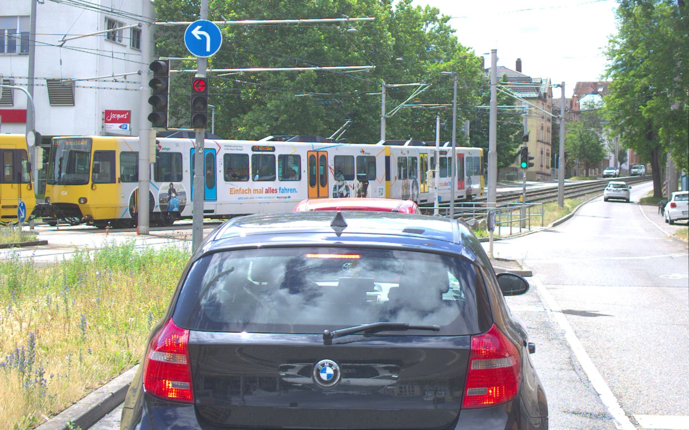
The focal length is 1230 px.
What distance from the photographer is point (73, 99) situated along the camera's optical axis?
68.9m

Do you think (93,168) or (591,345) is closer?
(591,345)

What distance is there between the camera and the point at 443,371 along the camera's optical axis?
171 inches

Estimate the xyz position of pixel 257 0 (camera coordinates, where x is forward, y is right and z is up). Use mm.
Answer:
(74013, -5116, 12555)

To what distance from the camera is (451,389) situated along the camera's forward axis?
14.4ft

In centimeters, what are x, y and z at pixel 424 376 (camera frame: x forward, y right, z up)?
(437, 29, -59)

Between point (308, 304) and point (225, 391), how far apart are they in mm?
1222

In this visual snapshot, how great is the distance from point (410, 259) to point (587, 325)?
10.3 metres

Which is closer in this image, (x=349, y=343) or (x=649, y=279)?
(x=349, y=343)

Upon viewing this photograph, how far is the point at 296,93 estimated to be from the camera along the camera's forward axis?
7064cm

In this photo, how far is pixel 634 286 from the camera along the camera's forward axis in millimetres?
20358

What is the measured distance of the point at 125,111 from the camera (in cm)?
6899

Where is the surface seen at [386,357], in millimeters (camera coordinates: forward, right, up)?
(4399, 158, -522)

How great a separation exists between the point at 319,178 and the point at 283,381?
4937cm

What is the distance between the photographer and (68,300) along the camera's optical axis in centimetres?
1414

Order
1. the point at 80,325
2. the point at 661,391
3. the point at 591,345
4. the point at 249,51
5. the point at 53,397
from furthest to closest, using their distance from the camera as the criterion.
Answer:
the point at 249,51
the point at 591,345
the point at 80,325
the point at 661,391
the point at 53,397

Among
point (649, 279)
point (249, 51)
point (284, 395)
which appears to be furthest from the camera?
point (249, 51)

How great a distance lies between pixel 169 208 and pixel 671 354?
36016 mm

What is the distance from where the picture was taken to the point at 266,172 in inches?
2006

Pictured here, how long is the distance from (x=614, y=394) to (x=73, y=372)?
409cm

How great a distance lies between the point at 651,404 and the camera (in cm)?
910

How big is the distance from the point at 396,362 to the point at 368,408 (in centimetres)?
19
